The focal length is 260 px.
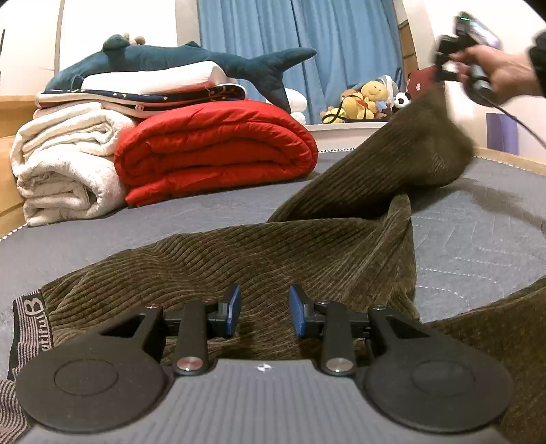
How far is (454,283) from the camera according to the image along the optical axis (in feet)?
0.69

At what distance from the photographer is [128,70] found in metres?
0.76

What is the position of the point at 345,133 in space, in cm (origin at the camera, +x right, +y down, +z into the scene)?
(35.9, -46.4, 123.7)

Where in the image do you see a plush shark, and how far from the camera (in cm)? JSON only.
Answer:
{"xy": [177, 55], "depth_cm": 79.2}

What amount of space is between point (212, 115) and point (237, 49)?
1449mm

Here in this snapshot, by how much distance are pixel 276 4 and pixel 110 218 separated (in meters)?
2.02

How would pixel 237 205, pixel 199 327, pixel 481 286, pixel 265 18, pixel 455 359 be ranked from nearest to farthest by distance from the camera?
1. pixel 455 359
2. pixel 199 327
3. pixel 481 286
4. pixel 237 205
5. pixel 265 18

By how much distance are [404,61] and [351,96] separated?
0.87m

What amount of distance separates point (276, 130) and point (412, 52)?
168.0 centimetres

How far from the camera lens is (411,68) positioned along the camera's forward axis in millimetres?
1531

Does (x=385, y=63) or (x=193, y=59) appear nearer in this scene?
(x=193, y=59)

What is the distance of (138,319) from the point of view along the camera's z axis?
81 mm

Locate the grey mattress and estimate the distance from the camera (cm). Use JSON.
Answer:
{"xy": [478, 239], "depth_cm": 27.9}

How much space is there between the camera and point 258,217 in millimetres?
473

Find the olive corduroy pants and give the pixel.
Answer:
(259, 253)

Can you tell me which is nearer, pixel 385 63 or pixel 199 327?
pixel 199 327

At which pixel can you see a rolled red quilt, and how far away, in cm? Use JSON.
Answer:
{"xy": [218, 154], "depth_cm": 67.4}

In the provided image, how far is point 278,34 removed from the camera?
1595mm

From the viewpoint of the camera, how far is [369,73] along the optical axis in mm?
1720

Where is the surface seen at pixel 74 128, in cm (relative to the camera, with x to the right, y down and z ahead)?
(-69.4, -32.7, 63.4)

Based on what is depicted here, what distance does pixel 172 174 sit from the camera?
2.253 ft
